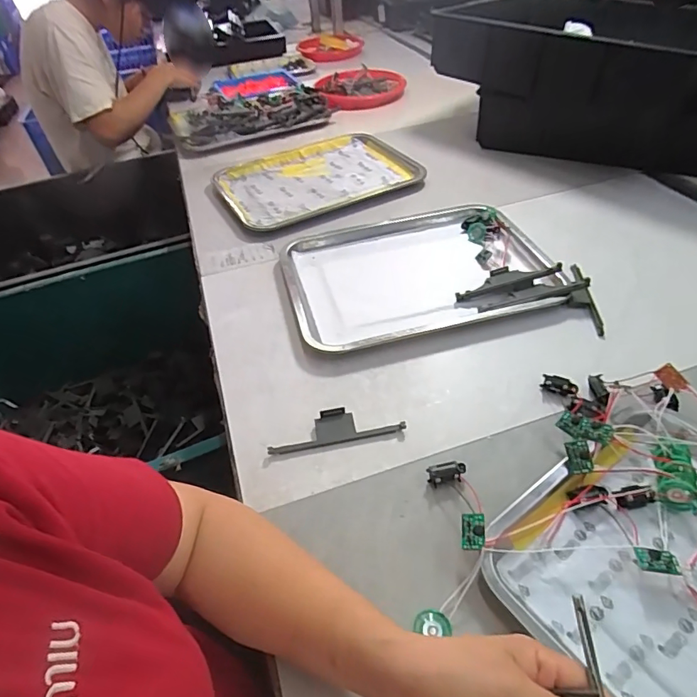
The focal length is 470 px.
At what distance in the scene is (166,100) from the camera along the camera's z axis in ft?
4.39

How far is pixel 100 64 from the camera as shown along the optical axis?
1.15m

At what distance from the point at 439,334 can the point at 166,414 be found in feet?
1.75

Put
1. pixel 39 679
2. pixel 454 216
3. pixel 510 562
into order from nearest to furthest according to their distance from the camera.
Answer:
pixel 39 679 → pixel 510 562 → pixel 454 216

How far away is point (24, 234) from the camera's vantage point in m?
1.25

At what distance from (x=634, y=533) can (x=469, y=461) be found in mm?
142

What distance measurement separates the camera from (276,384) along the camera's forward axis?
531 millimetres

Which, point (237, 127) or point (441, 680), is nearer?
point (441, 680)

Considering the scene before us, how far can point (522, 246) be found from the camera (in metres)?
0.68

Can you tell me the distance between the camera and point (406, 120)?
44.07 inches

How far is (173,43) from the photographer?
1322 millimetres

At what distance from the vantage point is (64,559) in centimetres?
21.9

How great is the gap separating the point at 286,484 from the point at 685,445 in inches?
14.30

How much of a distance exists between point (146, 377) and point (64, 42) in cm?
82.5

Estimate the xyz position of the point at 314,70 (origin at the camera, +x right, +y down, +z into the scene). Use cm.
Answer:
(-10.1, -82.4, 138.7)

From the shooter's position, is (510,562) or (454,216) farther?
(454,216)

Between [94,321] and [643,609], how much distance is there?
973 mm

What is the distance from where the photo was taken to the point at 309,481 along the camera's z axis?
44.4 centimetres

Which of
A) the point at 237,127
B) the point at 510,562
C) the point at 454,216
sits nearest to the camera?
the point at 510,562

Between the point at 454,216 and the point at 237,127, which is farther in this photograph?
the point at 237,127

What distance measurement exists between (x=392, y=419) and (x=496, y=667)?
0.25 m

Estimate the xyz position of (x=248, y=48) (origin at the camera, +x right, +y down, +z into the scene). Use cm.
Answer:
(-31.8, -95.3, 148.4)

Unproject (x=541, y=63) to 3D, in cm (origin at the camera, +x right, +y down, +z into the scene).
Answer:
(31.8, -46.9, 77.1)
